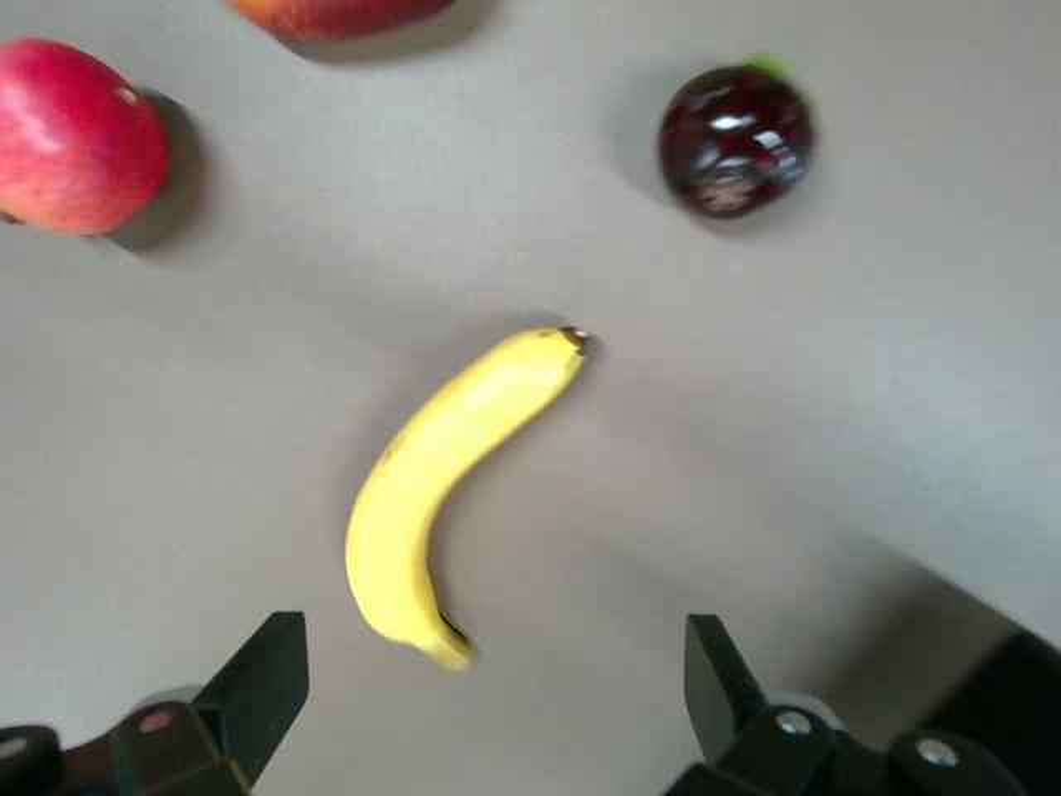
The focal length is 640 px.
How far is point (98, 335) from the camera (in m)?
0.35
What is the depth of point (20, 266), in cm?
34.4
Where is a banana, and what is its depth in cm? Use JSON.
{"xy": [528, 368], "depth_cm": 28.7}
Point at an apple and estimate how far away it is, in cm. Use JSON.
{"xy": [83, 141], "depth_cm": 26.3}
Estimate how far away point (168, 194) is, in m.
0.33
